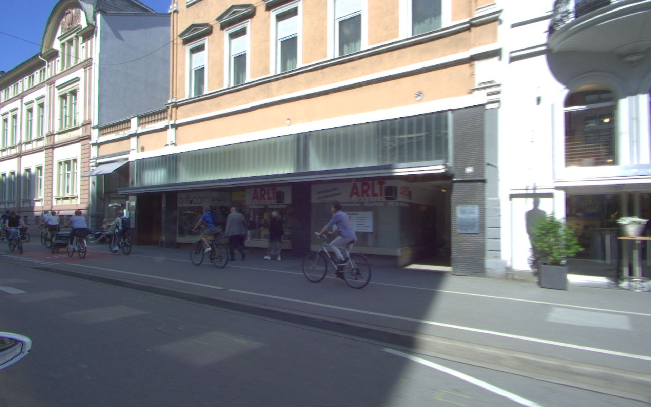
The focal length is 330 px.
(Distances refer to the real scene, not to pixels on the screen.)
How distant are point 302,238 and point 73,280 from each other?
6424mm

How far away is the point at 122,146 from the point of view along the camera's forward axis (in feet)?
59.6

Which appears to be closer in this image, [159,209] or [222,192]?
[222,192]

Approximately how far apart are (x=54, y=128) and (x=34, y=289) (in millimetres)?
20954

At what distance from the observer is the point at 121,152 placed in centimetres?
1822

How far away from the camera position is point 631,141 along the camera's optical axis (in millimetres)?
7175

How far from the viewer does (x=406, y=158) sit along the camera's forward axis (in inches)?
382

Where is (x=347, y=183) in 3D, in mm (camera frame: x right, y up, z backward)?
(683, 805, -10702)

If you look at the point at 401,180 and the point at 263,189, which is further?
the point at 263,189

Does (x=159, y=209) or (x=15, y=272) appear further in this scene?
(x=159, y=209)

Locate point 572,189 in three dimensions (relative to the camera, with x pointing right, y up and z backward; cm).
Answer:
(615, 50, -831)

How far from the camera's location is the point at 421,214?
11.7 m

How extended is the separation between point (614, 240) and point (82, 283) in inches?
546

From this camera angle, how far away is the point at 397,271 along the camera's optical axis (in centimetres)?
939

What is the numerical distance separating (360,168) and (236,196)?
723 cm

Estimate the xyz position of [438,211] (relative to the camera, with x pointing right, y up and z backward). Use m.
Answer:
(4.68, -0.08, -13.86)

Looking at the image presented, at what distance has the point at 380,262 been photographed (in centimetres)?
1016

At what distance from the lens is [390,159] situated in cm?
992

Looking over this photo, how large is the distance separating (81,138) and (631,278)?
2639 centimetres

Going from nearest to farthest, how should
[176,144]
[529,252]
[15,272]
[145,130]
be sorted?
[529,252], [15,272], [176,144], [145,130]

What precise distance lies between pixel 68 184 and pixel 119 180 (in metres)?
4.36

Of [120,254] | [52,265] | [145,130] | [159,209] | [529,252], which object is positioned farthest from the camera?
[159,209]

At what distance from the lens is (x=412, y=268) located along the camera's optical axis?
32.4 feet
